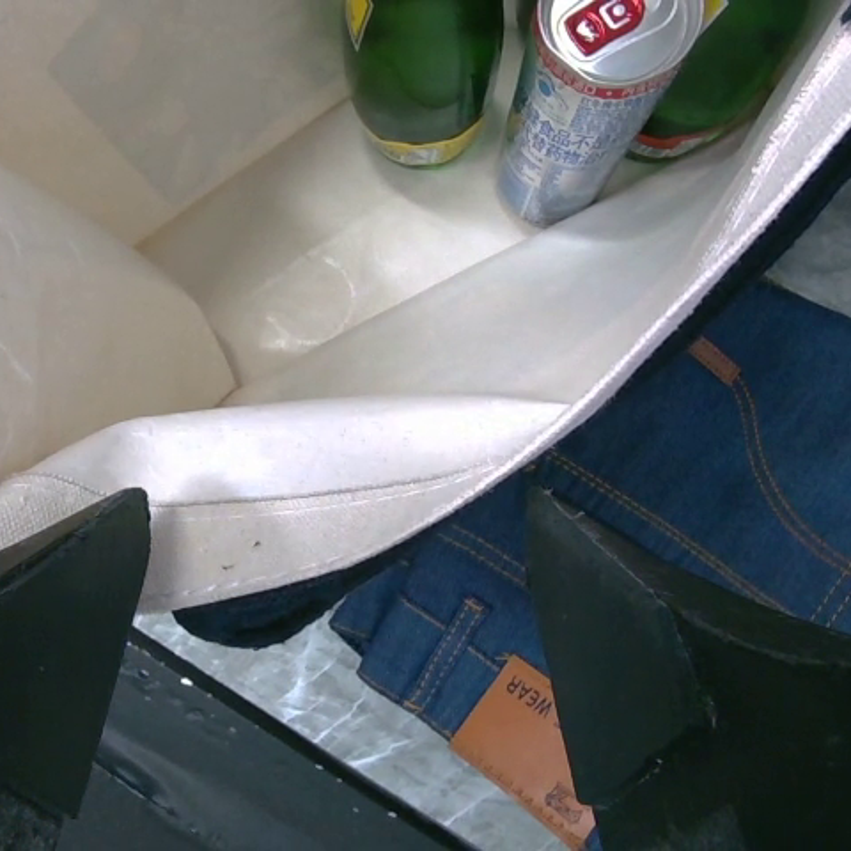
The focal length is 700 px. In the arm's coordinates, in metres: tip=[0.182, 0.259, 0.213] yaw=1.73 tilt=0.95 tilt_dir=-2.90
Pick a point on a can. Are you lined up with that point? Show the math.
Can: at (601, 57)
Where the gripper would land if lowered vertically: (331, 508)
Offset right in the picture ≈ 0.075 m
Offset up in the picture ≈ 0.141 m
Picture right, in the arm's axes = (cos(yaw), sin(yaw)) = (cos(1.73), sin(1.73)) = (-0.159, 0.987)
Picture up, in the arm's axes = (-sin(yaw), cos(yaw)) = (-0.987, -0.159)
Move = offset right * picture right + offset up * picture up = 0.075 * (-0.159, 0.987) + 0.141 * (-0.987, -0.159) = (-0.151, 0.052) m
Target = tip + move = (0.182, 0.259) + (-0.151, 0.052) = (0.031, 0.311) m
Length of the move = sqrt((-0.151)^2 + 0.052^2) = 0.160 m
Lined up (within 0.02 m)? 0.160 >= 0.02, so no
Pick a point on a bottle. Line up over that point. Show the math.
Bottle: at (421, 57)
Where the gripper would land if lowered vertically: (331, 508)
Offset right in the picture ≈ 0.017 m
Offset up in the picture ≈ 0.166 m
Picture right, in the arm's axes = (cos(yaw), sin(yaw)) = (cos(1.73), sin(1.73)) = (-0.159, 0.987)
Picture up, in the arm's axes = (-sin(yaw), cos(yaw)) = (-0.987, -0.159)
Move = offset right * picture right + offset up * picture up = 0.017 * (-0.159, 0.987) + 0.166 * (-0.987, -0.159) = (-0.167, -0.010) m
Target = tip + move = (0.182, 0.259) + (-0.167, -0.010) = (0.015, 0.249) m
Length of the move = sqrt((-0.167)^2 + (-0.010)^2) = 0.167 m
Lined up before moving (within 0.02 m)? 0.167 >= 0.02, so no
